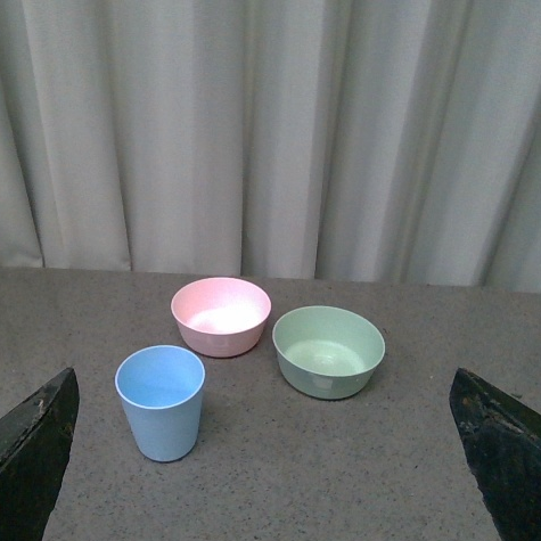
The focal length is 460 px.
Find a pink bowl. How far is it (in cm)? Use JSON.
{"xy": [221, 312], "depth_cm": 60.9}
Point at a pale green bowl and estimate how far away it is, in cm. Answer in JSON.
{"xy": [329, 347], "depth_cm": 54.3}
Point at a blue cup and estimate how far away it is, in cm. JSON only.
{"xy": [161, 380], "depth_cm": 44.2}
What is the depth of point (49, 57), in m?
0.544
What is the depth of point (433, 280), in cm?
71.6
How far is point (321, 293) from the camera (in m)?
0.663
